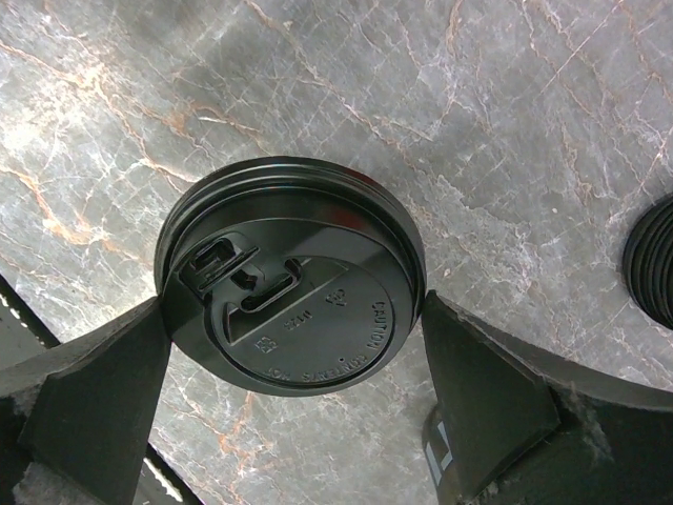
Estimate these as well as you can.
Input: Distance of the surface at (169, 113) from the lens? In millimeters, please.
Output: Around 236 millimeters.
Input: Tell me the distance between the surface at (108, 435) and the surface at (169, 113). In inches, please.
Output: Around 7.3 inches.
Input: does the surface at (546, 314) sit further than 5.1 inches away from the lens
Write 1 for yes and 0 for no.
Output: 1
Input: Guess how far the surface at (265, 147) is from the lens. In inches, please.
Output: Around 9.8 inches.
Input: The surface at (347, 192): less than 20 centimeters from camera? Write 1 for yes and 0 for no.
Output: 1
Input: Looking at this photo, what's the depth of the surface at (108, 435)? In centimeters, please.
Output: Around 9.6 centimeters.
